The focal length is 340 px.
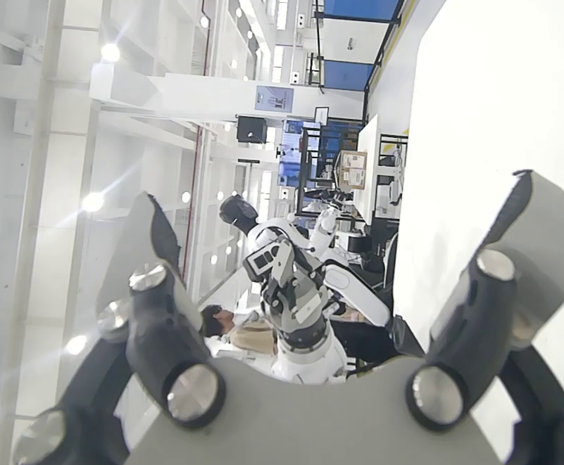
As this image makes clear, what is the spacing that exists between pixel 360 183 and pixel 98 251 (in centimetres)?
417.0

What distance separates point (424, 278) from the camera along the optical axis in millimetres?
509

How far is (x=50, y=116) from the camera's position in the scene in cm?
362.9

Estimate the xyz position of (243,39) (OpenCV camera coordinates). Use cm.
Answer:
(-70.2, -367.6, 556.5)

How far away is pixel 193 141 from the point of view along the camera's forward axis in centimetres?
606.3

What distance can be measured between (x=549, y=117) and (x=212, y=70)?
626.3 centimetres

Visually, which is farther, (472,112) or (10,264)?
(10,264)

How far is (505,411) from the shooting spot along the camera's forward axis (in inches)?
11.12

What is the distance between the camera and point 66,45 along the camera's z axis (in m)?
3.747

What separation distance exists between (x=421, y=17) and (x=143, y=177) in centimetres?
445.8

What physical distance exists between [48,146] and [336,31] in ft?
11.590

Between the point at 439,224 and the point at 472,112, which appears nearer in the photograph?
the point at 472,112

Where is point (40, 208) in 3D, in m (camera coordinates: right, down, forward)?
(-2.532, -0.314, 3.737)

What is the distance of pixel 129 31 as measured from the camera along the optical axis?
15.258 feet

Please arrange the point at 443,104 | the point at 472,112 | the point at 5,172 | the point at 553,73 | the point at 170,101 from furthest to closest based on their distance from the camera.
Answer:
the point at 170,101
the point at 5,172
the point at 443,104
the point at 472,112
the point at 553,73

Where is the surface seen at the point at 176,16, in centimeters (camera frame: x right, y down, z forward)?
(-180.9, -377.7, 517.0)

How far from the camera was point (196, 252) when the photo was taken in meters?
6.331

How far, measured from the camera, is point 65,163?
148.17 inches

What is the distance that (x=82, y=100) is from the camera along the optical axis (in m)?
3.700

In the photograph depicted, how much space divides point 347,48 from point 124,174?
3.639 meters

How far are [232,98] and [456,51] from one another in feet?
15.064

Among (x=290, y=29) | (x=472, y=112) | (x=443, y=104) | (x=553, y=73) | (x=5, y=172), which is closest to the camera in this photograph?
(x=553, y=73)

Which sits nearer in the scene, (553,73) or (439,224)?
(553,73)
